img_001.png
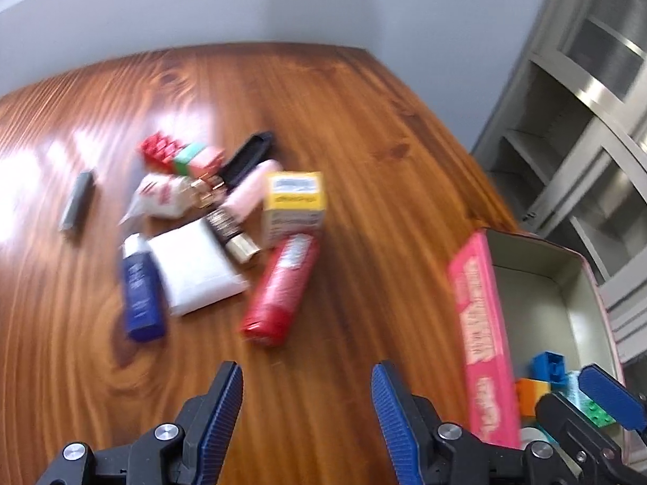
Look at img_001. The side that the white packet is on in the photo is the left.
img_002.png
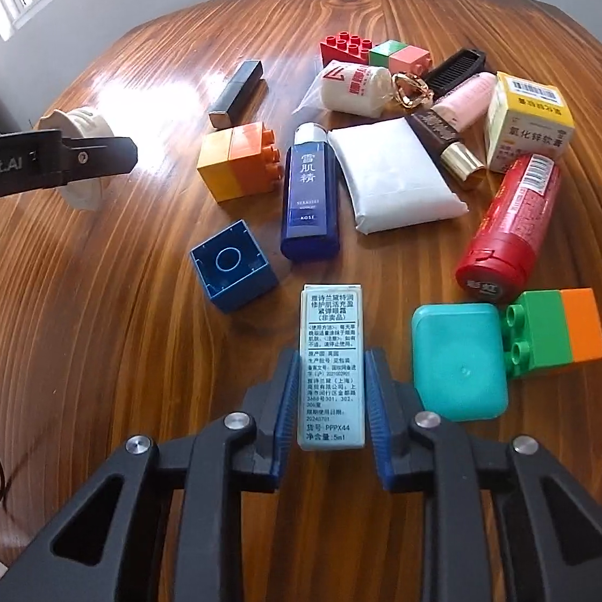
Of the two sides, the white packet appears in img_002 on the right.
